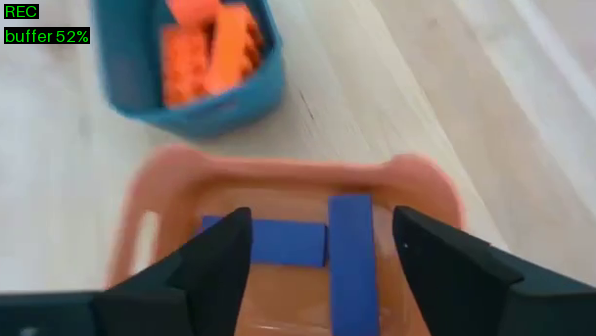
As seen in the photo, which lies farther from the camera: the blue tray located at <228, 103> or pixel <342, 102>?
pixel <342, 102>
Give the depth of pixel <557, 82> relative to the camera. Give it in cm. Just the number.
18.8
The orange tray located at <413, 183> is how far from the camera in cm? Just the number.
15.7
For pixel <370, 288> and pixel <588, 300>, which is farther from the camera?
pixel <370, 288>
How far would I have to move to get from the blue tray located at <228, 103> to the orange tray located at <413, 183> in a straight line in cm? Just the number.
10.2
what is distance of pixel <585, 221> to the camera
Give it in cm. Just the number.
16.8
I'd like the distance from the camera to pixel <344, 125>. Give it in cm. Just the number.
20.1
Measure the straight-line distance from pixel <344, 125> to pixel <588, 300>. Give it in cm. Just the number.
16.5
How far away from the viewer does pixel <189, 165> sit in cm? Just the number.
15.5
